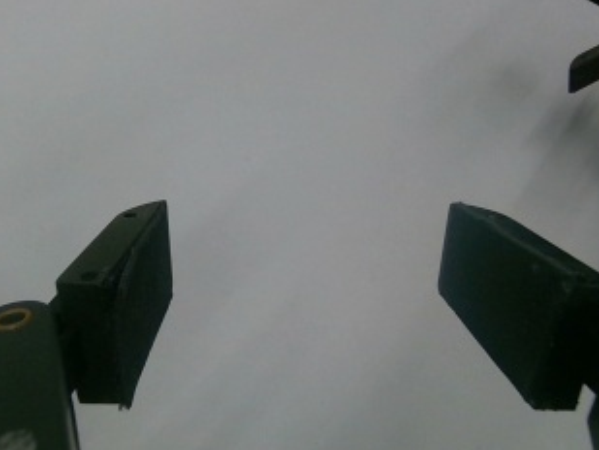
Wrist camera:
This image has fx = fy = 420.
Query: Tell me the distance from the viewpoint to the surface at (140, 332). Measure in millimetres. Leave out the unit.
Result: 79
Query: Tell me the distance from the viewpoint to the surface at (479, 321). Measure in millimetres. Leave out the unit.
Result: 93
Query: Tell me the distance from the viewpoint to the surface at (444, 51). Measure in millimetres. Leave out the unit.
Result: 342
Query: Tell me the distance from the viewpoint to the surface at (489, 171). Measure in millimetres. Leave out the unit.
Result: 291
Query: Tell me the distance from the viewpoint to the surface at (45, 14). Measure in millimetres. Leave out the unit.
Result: 259
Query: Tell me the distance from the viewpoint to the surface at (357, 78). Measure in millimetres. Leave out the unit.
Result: 302
